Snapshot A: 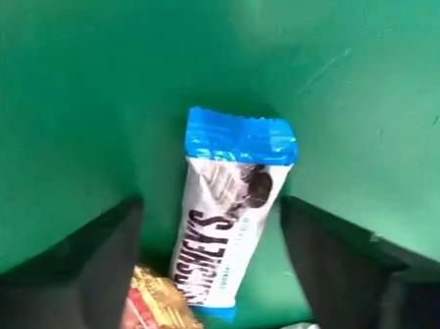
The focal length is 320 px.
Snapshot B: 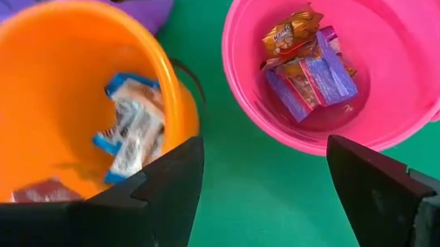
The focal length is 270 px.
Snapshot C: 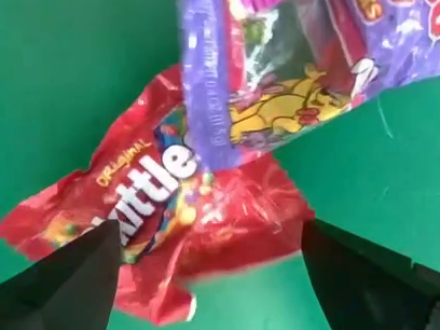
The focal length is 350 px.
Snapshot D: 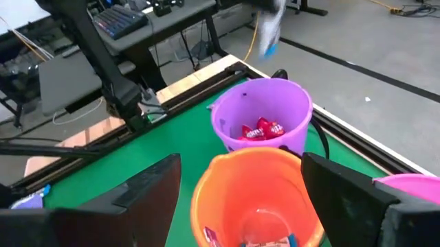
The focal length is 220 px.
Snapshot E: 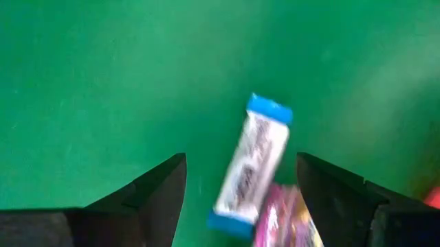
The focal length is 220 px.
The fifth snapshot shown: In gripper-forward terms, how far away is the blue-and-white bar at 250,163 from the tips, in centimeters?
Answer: approximately 3.5 centimetres
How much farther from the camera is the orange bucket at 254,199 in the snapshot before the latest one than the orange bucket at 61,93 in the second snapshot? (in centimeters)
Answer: 13.6 centimetres
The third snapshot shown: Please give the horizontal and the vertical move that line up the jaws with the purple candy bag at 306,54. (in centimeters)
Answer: 2.3 centimetres to the right; 5.3 centimetres up
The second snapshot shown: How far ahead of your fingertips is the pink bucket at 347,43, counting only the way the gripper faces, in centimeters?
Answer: approximately 17.5 centimetres
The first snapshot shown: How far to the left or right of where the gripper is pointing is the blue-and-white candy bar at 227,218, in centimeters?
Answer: 0.2 centimetres to the right
